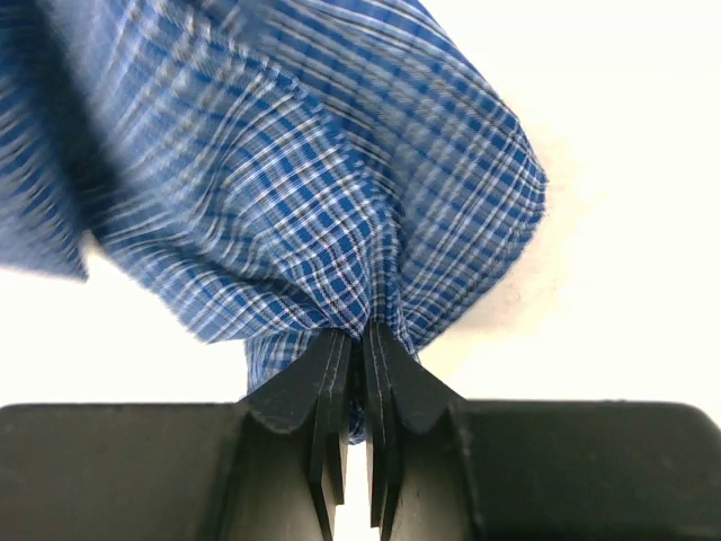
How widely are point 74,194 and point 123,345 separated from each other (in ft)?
0.26

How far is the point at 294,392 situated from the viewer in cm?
8.3

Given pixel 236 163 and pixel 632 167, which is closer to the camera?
pixel 236 163

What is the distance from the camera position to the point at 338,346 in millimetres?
116

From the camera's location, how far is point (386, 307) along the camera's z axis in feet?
0.44

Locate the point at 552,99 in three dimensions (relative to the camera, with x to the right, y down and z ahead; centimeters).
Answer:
(7.0, -6.1, 15.8)

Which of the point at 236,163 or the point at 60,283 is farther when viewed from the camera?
the point at 60,283

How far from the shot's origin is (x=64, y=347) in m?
0.20

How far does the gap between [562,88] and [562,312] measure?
0.295ft

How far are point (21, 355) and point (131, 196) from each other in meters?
0.12

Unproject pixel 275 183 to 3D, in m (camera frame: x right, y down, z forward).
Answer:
(-0.025, -0.026, 0.136)

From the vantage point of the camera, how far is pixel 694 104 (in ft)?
0.52

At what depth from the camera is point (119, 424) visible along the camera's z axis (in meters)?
0.03

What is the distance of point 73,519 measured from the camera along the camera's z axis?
2.8 cm

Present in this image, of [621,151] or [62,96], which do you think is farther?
[621,151]

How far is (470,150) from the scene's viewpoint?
0.14 m
